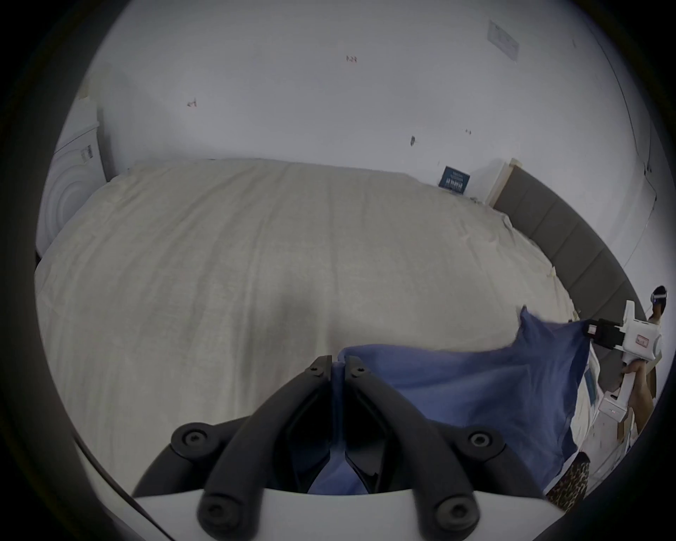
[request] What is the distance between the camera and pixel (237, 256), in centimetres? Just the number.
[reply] 30.1
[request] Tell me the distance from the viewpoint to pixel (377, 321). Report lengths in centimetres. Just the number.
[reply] 27.6
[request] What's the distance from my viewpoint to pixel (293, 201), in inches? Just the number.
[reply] 18.0
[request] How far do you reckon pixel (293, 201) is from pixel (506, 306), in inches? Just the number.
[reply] 22.4
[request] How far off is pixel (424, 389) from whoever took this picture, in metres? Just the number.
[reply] 0.207
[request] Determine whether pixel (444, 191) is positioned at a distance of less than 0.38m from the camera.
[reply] no
